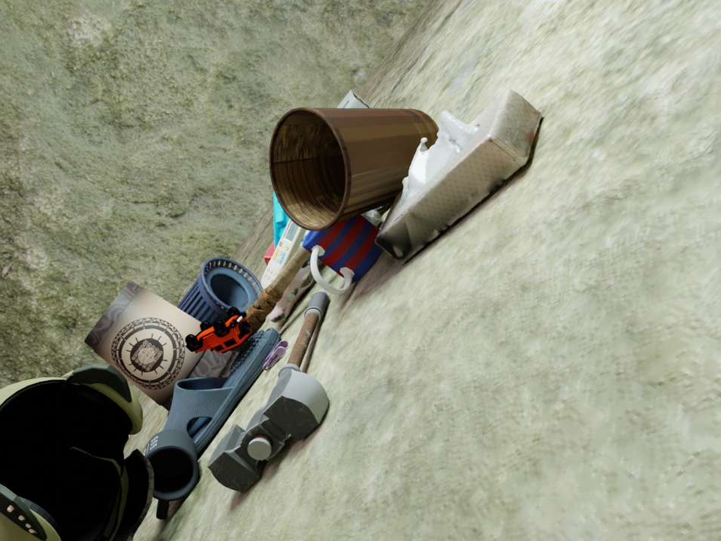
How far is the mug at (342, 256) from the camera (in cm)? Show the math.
Edges: (301, 244), (381, 218)
Real size parallel to the image plane ≈ 10.2 cm
Size in the image = sqrt((381 - 301)^2 + (244 - 218)^2) = 84 px
Focal length ≈ 690 px
Distance from the camera = focal length * real size / size in the image = 690 * 10.2 / 84 = 83.8 cm
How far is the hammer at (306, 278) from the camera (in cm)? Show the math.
Edges: (246, 310), (378, 228)
Real size parallel to the image plane ≈ 21.8 cm
Size in the image = sqrt((378 - 246)^2 + (310 - 228)^2) = 155 px
Distance from the camera = focal length * real size / size in the image = 690 * 21.8 / 155 = 97.0 cm
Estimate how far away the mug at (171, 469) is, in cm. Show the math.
Edges: (164, 429), (179, 506)
Real size parallel to the image plane ≈ 10.1 cm
Size in the image = sqrt((179 - 164)^2 + (506 - 429)^2) = 78 px
Distance from the camera = focal length * real size / size in the image = 690 * 10.1 / 78 = 89.3 cm
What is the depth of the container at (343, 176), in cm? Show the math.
Edges: (271, 139), (436, 139)
Real size parallel to the image plane ≈ 18.8 cm
Size in the image = 436 - 271 = 165 px
Distance from the camera = focal length * real size / size in the image = 690 * 18.8 / 165 = 78.6 cm
